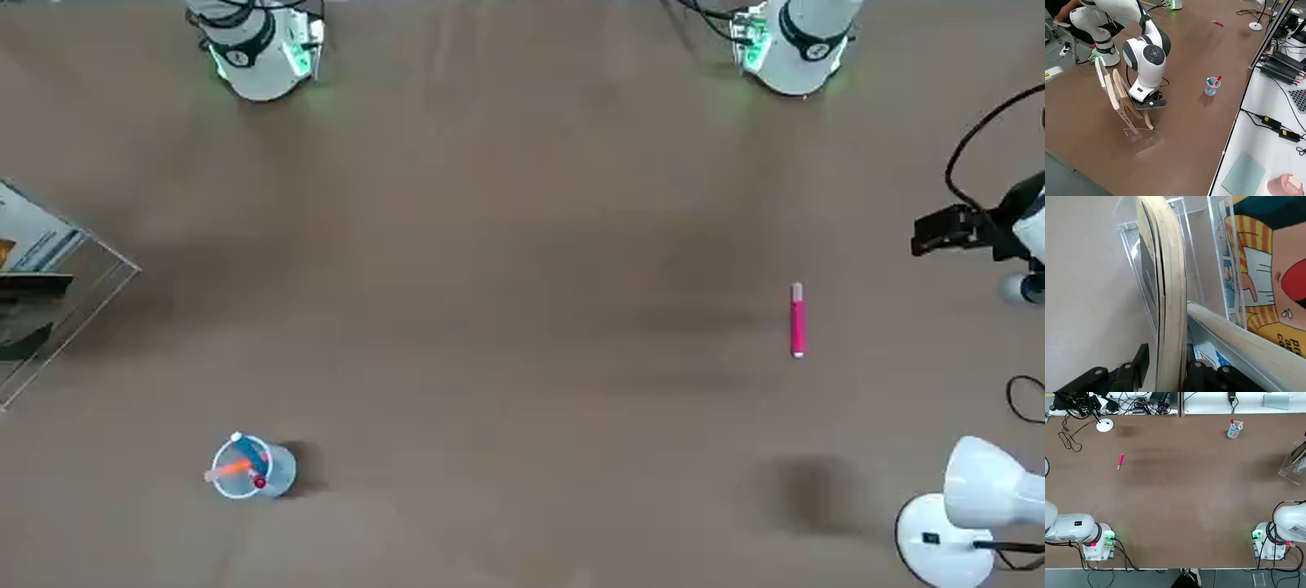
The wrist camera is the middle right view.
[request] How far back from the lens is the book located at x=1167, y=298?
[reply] The depth is 9.8 centimetres.
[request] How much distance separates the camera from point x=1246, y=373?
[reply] I'd estimate 10.6 centimetres.
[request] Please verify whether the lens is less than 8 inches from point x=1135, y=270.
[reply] no
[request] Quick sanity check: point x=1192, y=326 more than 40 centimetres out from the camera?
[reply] no
